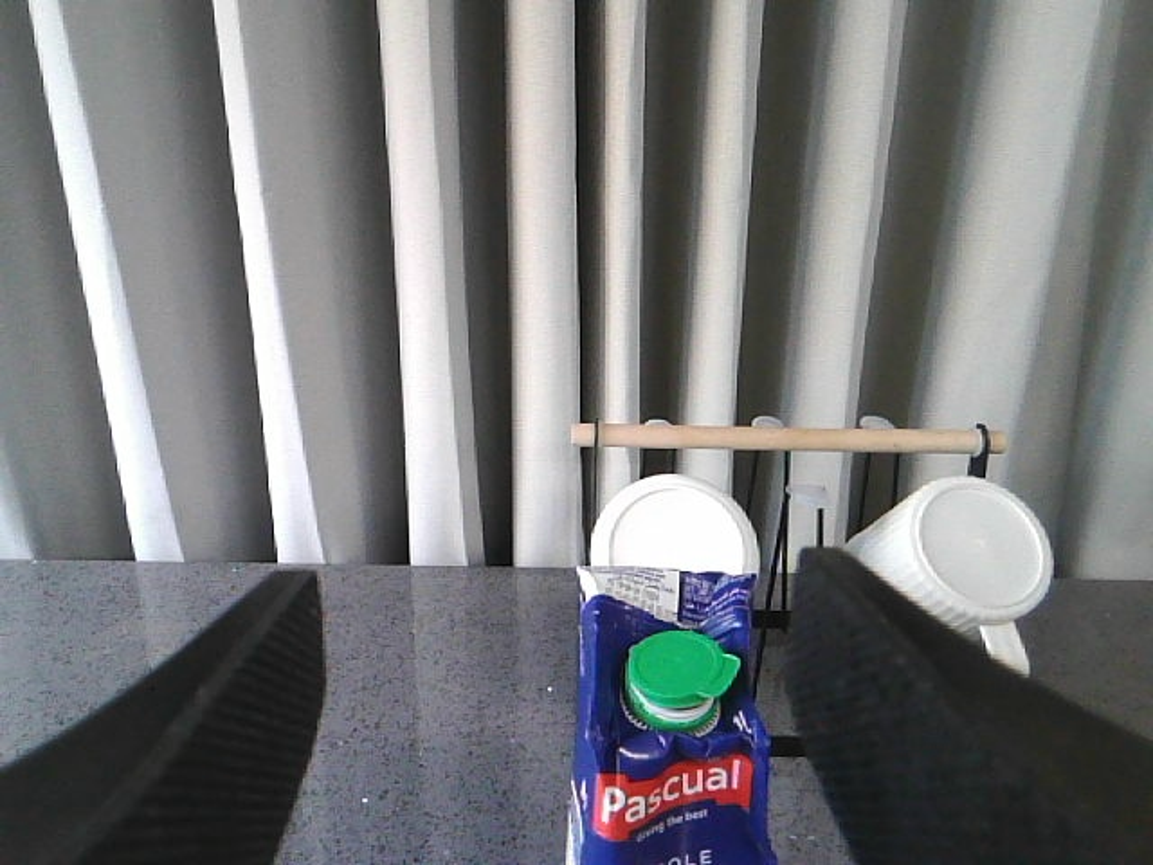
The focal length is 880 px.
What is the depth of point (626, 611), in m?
0.303
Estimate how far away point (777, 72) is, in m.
0.574
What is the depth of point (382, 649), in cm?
60.9
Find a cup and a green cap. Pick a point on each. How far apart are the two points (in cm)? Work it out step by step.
Cup: pixel (962, 548), depth ≈ 44.8 cm
Green cap: pixel (678, 671), depth ≈ 27.8 cm
Difference across the image ≈ 16.3 cm
Depth difference = 44.8 - 27.8 = 17.0 cm
Straight-line distance = sqrt(difference across the image^2 + depth difference^2) = sqrt(16.3^2 + 17.0^2) = 23.6 cm
